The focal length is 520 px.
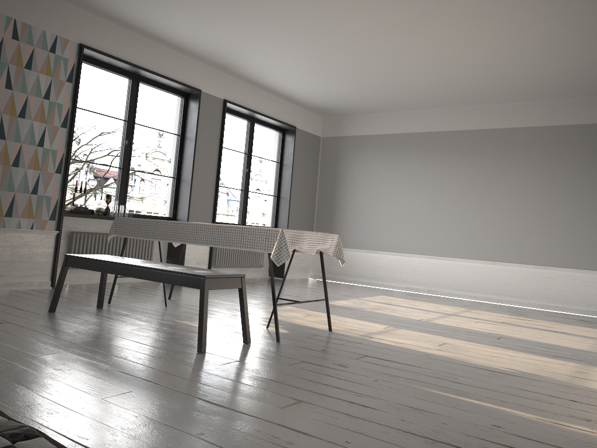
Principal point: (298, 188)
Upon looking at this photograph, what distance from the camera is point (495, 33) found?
17.6 ft

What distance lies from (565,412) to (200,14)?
4.79 m

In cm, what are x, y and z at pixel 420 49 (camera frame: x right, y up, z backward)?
(142, 161, -598)

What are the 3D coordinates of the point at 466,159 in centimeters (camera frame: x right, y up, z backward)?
(264, 46, -811)

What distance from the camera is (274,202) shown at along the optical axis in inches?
350

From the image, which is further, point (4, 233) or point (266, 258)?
point (266, 258)

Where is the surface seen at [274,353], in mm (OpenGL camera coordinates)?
(-152, -1034, -3246)

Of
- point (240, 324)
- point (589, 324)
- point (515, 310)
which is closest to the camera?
point (240, 324)

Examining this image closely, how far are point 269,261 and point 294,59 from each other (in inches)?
145

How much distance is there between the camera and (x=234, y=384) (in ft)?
8.27

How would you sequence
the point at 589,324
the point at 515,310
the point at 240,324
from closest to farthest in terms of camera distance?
the point at 240,324 → the point at 589,324 → the point at 515,310

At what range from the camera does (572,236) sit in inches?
282

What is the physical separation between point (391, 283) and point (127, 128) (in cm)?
484

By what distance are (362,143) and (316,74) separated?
2.30m

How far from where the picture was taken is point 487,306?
7.00 m

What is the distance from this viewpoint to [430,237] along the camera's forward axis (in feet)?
27.2

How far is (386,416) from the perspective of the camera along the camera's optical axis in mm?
2221

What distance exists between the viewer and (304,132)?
921cm

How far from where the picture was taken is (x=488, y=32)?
5.37 meters

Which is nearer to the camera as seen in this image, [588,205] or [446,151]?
[588,205]

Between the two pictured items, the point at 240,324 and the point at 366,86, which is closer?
the point at 240,324

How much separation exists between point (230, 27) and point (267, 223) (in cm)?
408

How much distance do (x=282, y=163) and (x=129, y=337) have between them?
586 centimetres
